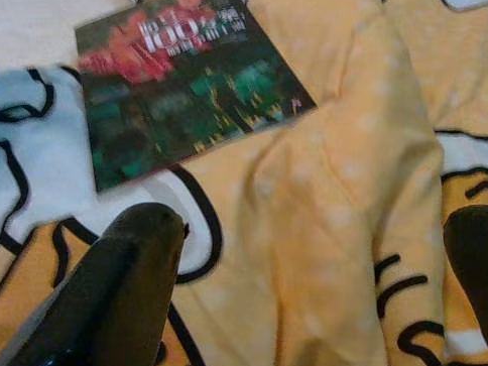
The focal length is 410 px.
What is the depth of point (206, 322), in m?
0.18
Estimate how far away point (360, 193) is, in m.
0.19
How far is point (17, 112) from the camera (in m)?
0.25
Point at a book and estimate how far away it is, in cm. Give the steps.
Location: (184, 76)
Endpoints: (86, 110), (269, 40)
Size in pixels = √((269 − 86)² + (110 − 40)²) = 196 px
Real size ≈ 13.5 cm
Depth = focal length × real size ÷ size in pixels = 410 × 13.5 ÷ 196 = 28.2 cm
